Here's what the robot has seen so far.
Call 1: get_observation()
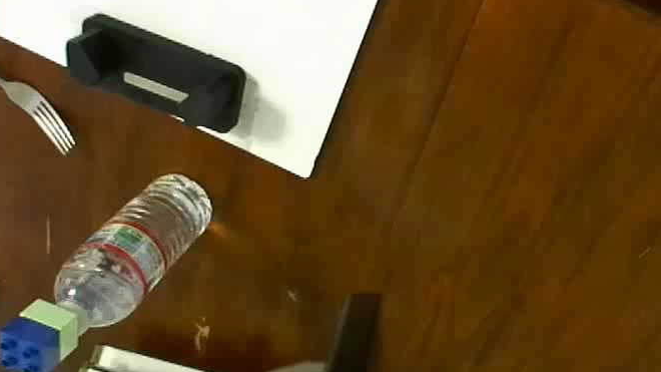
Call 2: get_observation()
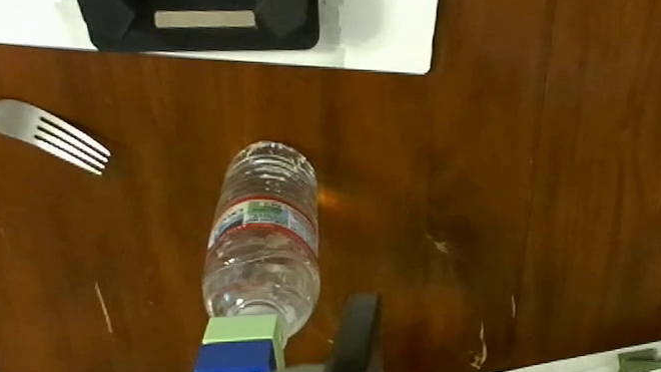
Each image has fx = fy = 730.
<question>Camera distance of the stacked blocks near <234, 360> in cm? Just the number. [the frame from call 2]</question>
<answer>32.6</answer>
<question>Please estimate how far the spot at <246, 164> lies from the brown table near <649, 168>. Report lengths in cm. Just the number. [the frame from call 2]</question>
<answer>30.6</answer>
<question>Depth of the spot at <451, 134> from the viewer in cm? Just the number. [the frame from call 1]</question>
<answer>62.2</answer>
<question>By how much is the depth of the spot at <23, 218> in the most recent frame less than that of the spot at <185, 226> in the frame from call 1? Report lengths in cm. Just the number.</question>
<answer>13.8</answer>
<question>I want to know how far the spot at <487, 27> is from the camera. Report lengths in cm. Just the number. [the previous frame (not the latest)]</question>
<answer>57.0</answer>
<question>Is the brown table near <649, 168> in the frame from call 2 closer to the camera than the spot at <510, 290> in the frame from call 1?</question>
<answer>Yep</answer>
